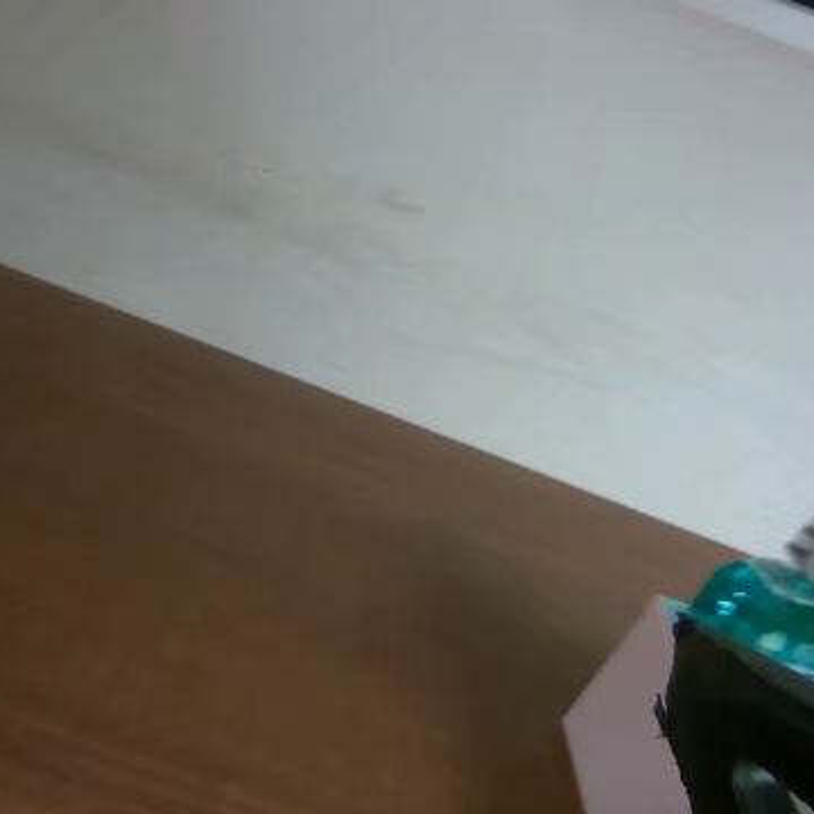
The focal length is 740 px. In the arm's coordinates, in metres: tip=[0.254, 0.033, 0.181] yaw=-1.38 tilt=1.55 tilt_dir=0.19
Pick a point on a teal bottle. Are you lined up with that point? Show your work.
Teal bottle: at (792, 609)
Where the gripper would land if it went straight down: below the image
Offset right in the image ~ 0.226 m
Offset up in the image ~ 0.156 m
Image right, in the arm's axes = (cos(yaw), sin(yaw)) = (cos(-1.38), sin(-1.38)) = (0.190, -0.982)
Image up, in the arm's axes = (-sin(yaw), cos(yaw)) = (0.982, 0.190)
Move = offset right * image right + offset up * image up = 0.226 * (0.190, -0.982) + 0.156 * (0.982, 0.190) = (0.196, -0.192) m
Target = tip + move = (0.254, 0.033) + (0.196, -0.192) = (0.450, -0.159) m
Distance to move = sqrt(0.196**2 + (-0.192)**2) = 0.274 m
Lined up (within 0.02 m)? 0.274 >= 0.02, so no
